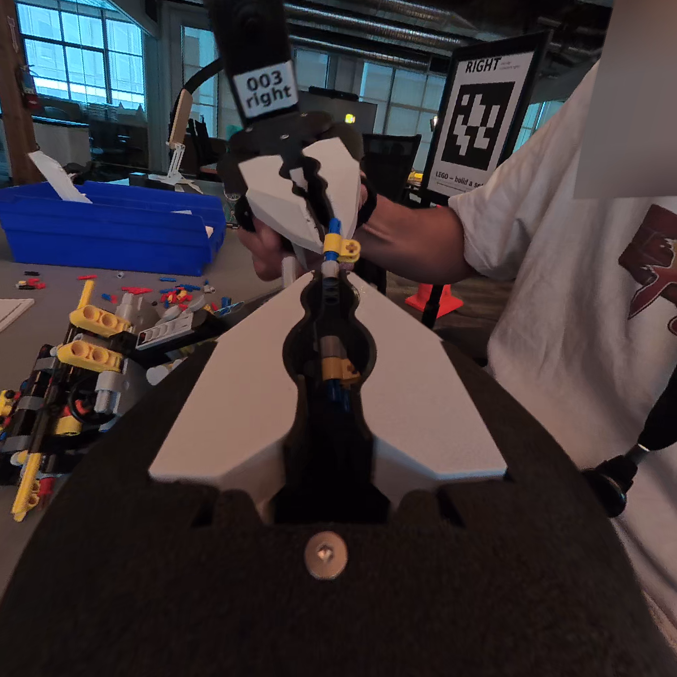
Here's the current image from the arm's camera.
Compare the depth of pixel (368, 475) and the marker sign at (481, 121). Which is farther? the marker sign at (481, 121)
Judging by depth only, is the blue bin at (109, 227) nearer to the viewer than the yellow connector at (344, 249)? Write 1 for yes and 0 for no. 0
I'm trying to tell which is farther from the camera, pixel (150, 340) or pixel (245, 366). pixel (150, 340)
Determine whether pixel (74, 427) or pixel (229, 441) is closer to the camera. pixel (229, 441)
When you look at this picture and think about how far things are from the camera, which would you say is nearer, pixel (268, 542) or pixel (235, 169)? pixel (268, 542)
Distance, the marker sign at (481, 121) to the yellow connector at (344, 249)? 71.6 cm
